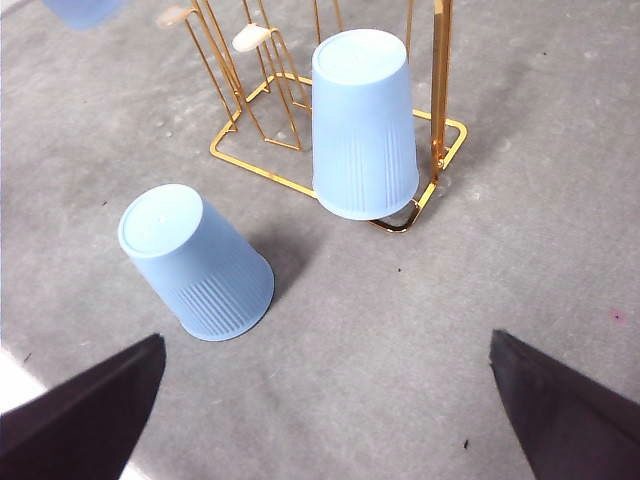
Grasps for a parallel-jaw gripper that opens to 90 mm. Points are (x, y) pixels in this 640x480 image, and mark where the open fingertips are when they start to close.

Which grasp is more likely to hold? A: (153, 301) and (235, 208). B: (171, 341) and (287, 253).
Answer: A

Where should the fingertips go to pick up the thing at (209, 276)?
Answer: [[136, 295], [238, 209]]

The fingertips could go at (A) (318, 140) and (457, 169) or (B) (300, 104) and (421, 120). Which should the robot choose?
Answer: B

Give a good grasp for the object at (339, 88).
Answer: [[299, 122], [429, 94]]

